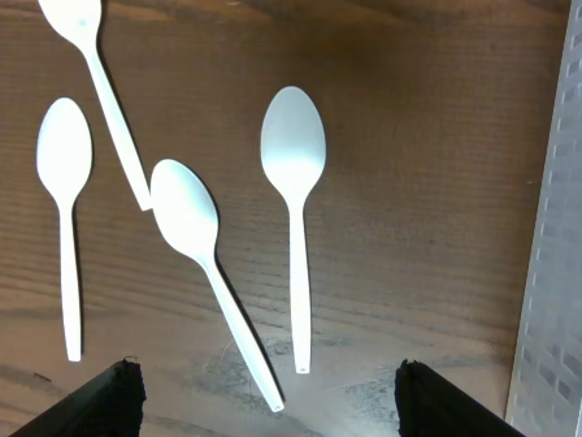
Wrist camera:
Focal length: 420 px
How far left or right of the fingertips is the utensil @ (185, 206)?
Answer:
4.8 cm to the left or so.
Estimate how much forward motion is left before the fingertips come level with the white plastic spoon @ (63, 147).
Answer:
Roughly 19.0 cm.
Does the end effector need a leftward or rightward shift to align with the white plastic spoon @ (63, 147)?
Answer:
Easy: left.
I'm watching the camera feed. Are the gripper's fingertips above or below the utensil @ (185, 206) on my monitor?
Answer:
In the image, the gripper's fingertips are below the utensil @ (185, 206).
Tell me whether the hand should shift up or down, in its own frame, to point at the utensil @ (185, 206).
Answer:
You'd move down.
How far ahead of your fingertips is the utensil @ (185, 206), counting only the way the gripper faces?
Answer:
16.7 cm from the fingertips.
